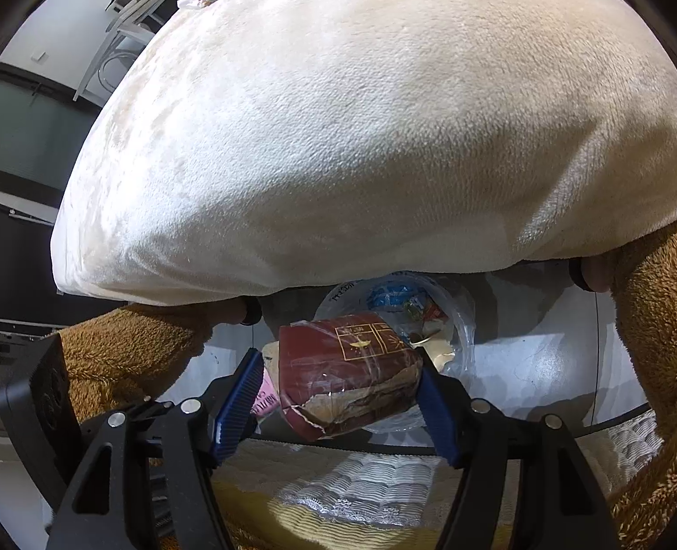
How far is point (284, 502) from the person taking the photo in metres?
0.236

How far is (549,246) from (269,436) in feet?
2.313

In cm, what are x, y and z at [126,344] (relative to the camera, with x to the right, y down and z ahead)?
(-26.9, 8.5, 25.8)

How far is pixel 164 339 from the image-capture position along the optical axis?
31.4 centimetres

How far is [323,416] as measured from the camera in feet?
0.286

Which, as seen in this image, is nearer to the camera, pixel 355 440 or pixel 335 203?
pixel 335 203

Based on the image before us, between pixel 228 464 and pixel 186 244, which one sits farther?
pixel 228 464

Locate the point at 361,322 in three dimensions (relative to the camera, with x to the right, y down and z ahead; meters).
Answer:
(0.011, 0.022, 0.124)

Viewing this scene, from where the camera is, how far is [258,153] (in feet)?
0.311

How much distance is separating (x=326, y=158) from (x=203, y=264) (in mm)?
128

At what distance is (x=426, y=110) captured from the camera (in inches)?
2.80

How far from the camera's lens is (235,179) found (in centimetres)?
10.3

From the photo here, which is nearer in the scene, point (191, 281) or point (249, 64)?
point (249, 64)

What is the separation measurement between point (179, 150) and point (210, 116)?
0.087ft

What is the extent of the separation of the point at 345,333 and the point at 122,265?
19.9cm

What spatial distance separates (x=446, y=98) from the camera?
2.63 inches

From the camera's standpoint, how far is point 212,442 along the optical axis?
61 millimetres

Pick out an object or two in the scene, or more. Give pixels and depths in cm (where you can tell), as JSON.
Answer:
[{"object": "glass table", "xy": [558, 346]}, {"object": "clear plastic cup", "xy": [457, 320]}, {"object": "cream plush cushion", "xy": [359, 147], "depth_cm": 8.5}, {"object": "torn maroon wrapper", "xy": [350, 373], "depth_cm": 9.4}]
